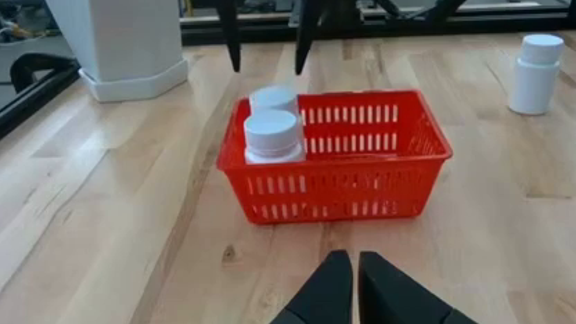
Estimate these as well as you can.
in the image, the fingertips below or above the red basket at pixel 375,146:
below
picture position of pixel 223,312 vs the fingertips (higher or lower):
lower
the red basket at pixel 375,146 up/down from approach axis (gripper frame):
down 4 centimetres
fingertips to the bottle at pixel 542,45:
right 20 centimetres, up 4 centimetres, forward 35 centimetres
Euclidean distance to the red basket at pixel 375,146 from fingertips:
29 centimetres
